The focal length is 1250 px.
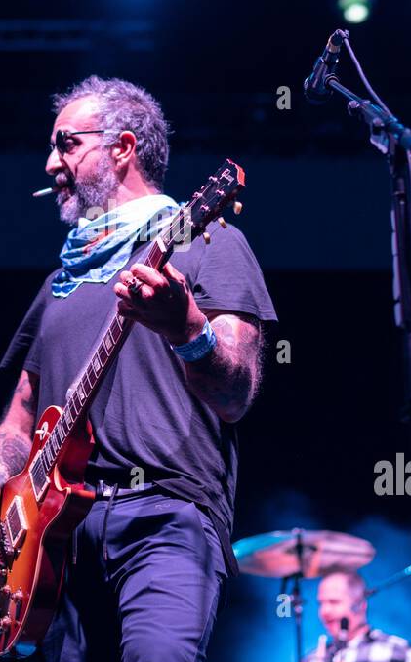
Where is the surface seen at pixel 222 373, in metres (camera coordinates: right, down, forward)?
(0.03, 0.09, 2.67)

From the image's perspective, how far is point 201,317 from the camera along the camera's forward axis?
2560 mm

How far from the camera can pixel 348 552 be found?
257 inches

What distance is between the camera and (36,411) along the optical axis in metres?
3.38

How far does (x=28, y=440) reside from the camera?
3335 millimetres

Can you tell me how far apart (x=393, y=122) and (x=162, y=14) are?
399cm

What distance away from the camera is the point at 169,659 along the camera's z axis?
249cm

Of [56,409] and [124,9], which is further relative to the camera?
[124,9]

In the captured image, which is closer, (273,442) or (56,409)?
(56,409)

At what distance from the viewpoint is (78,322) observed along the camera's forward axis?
3125mm

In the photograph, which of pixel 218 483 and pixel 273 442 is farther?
pixel 273 442

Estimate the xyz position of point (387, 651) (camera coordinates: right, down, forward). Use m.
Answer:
(0.89, 1.58, 6.34)

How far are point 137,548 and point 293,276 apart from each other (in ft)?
15.4

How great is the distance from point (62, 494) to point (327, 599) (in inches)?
168

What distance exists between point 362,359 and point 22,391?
4310 mm

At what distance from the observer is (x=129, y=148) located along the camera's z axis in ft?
11.2

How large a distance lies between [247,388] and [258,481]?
4.75m

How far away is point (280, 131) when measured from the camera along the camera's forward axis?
22.1 feet

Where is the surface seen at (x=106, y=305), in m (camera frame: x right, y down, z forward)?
(-0.24, -0.06, 3.10)

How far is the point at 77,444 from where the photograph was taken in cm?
279

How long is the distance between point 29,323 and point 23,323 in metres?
0.03
